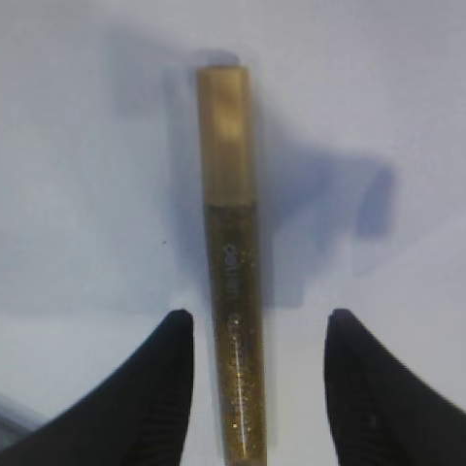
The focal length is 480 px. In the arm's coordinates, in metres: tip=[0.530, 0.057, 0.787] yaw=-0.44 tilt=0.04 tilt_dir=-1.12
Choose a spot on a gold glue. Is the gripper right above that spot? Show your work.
Gold glue: pixel (232, 263)
Spot straight below the gripper: (259, 320)
Error right in the image ≈ -0.007 m
Error up in the image ≈ 0.018 m
Image right, in the arm's axes = (cos(yaw), sin(yaw)) = (cos(-0.44), sin(-0.44)) = (0.905, -0.426)
Image up, in the arm's axes = (-sin(yaw), cos(yaw)) = (0.426, 0.905)
Move = error right × image right + error up × image up = -0.007 × (0.905, -0.426) + 0.018 × (0.426, 0.905) = (0.001, 0.019) m
New position = tip + move = (0.530, 0.057) + (0.001, 0.019) = (0.531, 0.076) m
Length of the move = √(0.001² + 0.019²) = 0.019 m
Lined up (within 0.02 m)? 0.019 < 0.02, so yes
